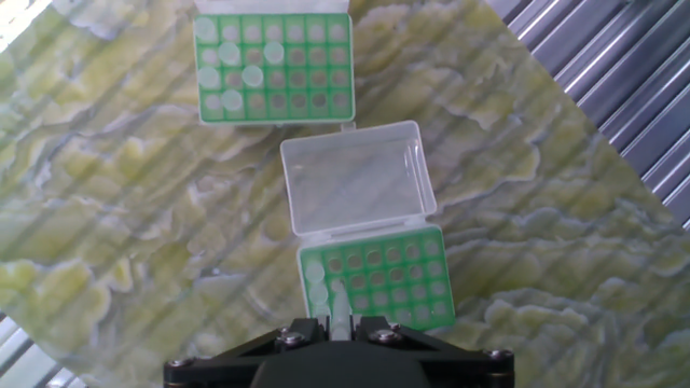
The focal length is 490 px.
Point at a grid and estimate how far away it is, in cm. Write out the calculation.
Pixel: (274, 58)
Edge pixels: (198, 69), (352, 68)
Apparent size = √((352 - 198)² + (69 - 68)²) = 154 px
Actual size ≈ 12.0 cm
Depth = focal length · actual size / apparent size = 490 · 12.0 / 154 = 38.2 cm
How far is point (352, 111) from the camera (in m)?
0.40
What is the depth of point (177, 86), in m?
0.51
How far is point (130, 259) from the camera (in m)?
0.52
